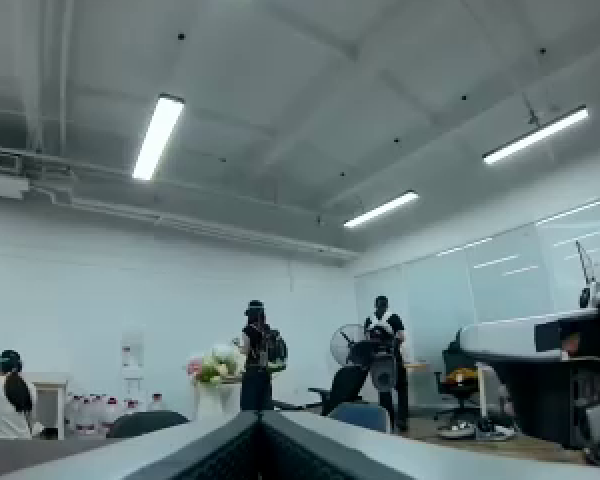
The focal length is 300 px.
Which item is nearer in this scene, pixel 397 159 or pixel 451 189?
pixel 397 159

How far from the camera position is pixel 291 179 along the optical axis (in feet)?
15.97

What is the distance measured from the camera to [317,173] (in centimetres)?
478.8

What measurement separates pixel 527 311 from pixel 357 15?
155.38 inches

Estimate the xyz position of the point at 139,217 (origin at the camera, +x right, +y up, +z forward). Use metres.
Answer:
(-1.997, 0.316, 3.441)

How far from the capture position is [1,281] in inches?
95.27

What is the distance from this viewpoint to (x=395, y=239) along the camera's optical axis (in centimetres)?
537.3

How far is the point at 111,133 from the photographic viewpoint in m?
3.06

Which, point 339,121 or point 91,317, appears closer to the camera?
point 91,317

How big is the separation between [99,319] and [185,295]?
45.96 inches

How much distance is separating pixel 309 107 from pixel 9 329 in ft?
13.96

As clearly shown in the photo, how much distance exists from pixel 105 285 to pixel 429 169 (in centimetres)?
499.9

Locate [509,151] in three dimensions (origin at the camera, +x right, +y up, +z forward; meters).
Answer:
(2.350, 1.010, 3.098)

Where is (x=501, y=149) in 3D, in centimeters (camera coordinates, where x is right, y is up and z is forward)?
(226.2, 103.2, 312.5)

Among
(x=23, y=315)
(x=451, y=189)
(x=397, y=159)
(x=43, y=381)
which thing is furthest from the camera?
(x=451, y=189)

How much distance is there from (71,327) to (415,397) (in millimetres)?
4871

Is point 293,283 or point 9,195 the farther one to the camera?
point 293,283

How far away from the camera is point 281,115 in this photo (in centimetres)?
352.2

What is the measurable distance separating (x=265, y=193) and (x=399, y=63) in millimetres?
2761

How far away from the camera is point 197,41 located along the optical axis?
236.3 cm

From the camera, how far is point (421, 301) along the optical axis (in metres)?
4.69

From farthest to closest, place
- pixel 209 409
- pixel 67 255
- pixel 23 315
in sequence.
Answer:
pixel 67 255 > pixel 23 315 > pixel 209 409

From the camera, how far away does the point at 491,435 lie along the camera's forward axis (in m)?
2.38
